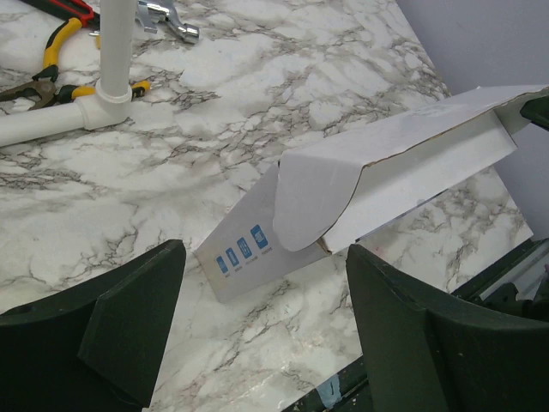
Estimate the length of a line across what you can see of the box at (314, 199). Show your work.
True span ≈ 34.5 cm
Edge pixels: (196, 252), (519, 108)
Span in the image = √((519 - 196)² + (252 - 108)²) = 354 px
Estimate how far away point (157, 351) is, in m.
0.118
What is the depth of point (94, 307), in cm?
7.9
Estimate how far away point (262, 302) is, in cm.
37.4
